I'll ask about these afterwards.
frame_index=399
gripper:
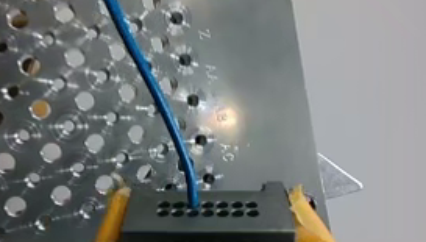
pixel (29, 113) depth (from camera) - 209 mm
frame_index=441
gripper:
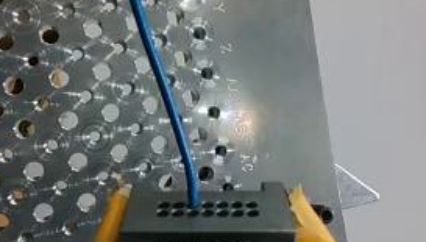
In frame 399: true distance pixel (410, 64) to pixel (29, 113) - 228 mm
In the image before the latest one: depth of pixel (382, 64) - 294 mm
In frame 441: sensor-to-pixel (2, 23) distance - 212 mm
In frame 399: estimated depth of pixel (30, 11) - 208 mm
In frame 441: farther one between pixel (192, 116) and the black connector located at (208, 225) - pixel (192, 116)
